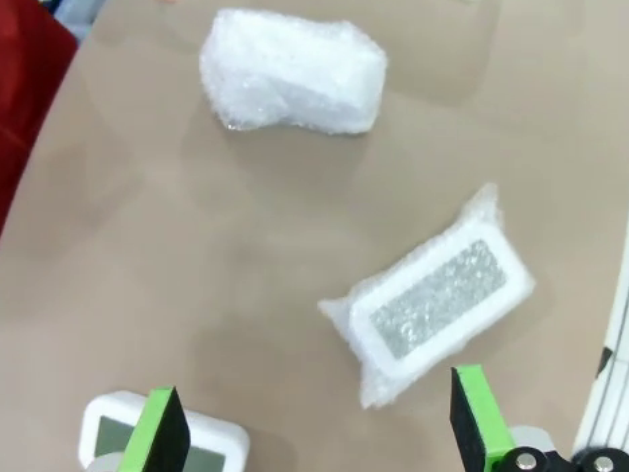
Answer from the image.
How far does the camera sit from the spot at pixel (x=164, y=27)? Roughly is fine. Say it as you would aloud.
Forty-six centimetres

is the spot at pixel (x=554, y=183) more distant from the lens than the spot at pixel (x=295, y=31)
Yes

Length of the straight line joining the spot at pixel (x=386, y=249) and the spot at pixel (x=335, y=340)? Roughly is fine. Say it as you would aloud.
Nine centimetres

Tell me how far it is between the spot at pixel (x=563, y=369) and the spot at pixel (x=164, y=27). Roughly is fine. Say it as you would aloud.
Fifty-two centimetres

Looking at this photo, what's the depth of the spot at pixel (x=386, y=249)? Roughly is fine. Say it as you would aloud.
Forty-two centimetres

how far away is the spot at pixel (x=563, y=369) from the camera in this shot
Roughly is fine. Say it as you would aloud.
Forty centimetres

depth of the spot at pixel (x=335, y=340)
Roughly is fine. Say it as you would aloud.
Forty-one centimetres

